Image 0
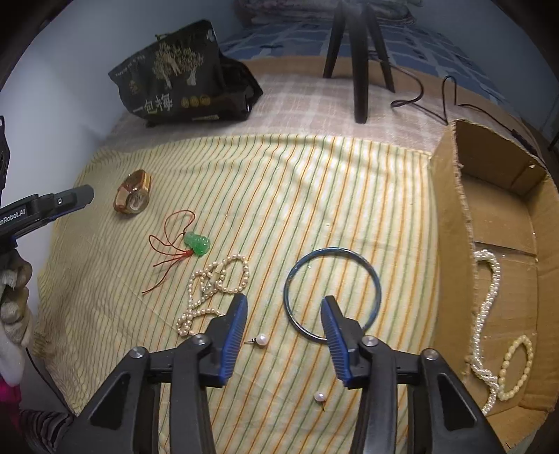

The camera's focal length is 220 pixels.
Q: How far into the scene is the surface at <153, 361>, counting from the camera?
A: 63 millimetres.
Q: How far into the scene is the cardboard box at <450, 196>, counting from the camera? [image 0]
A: 110 millimetres.
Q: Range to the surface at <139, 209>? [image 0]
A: 218 millimetres.
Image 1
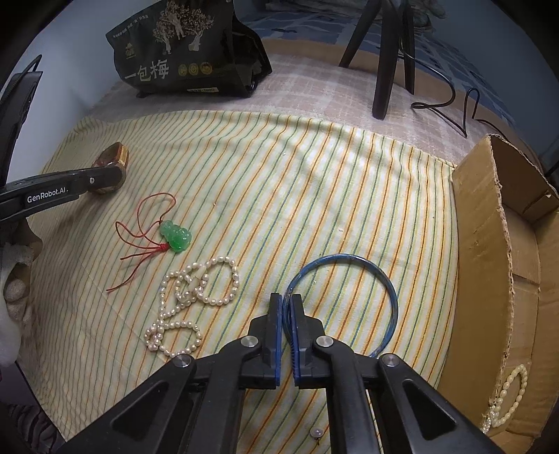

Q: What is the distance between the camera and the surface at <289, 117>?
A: 169 millimetres.
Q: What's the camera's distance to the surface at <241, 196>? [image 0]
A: 193 millimetres.
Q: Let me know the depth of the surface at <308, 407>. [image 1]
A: 100 millimetres.
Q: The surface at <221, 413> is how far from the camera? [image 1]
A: 42 millimetres.
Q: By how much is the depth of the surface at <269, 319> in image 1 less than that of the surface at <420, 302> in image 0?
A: 37 millimetres.
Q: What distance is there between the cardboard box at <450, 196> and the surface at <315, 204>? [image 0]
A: 110 millimetres.
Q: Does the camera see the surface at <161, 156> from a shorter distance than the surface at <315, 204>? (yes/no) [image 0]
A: No.
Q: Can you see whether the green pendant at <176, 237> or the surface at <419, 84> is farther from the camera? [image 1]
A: The surface at <419, 84>.
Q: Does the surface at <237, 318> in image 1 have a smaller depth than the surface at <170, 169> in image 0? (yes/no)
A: Yes.
